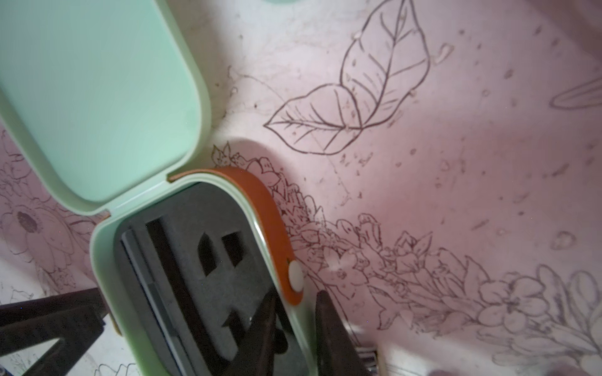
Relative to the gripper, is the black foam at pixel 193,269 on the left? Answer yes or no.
yes
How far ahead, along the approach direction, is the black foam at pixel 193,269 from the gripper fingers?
about 11 millimetres
